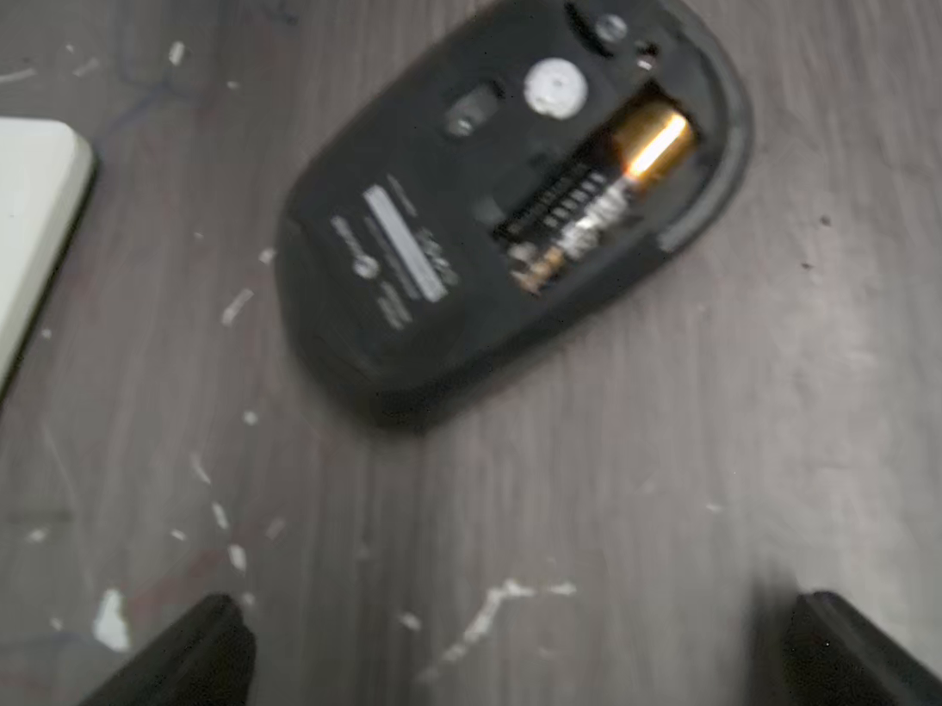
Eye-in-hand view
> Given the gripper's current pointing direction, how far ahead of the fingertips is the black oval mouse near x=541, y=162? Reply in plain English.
Projected onto the approach axis, the distance from the fingertips to the black oval mouse near x=541, y=162 comes to 44 millimetres.
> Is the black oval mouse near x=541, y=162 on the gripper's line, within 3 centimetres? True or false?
False.
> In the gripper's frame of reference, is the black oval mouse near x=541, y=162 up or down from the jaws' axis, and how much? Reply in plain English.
The up/down offset of the black oval mouse near x=541, y=162 from the tool axis, in the gripper's frame, is 61 millimetres up.
